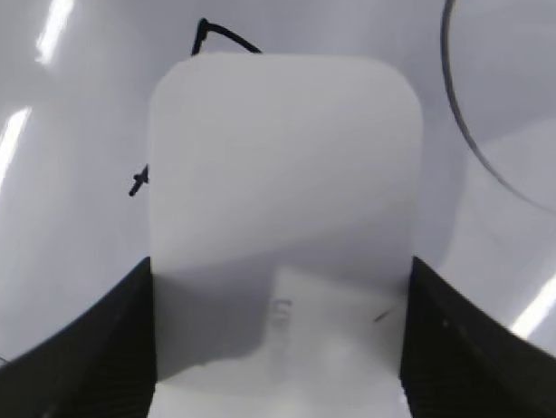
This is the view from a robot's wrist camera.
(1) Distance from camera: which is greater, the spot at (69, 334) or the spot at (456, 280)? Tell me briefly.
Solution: I'd go with the spot at (456, 280).
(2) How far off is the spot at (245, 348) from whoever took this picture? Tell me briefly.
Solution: 111 mm, roughly.
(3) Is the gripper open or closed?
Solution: The gripper's fingers are apart, with the pale object between them.
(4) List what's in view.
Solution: There is a large pale block-like object, two dark gripper fingers, and a glossy white surface with dark lines on it.
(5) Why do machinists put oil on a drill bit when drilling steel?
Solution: The oil cools and lubricates the bit, so it cuts more easily and stays sharp longer.
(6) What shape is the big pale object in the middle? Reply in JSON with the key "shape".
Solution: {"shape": "rounded rectangle"}
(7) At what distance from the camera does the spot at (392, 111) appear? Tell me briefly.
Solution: About 100 mm.
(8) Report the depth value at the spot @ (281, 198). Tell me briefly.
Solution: I'd estimate 103 mm.
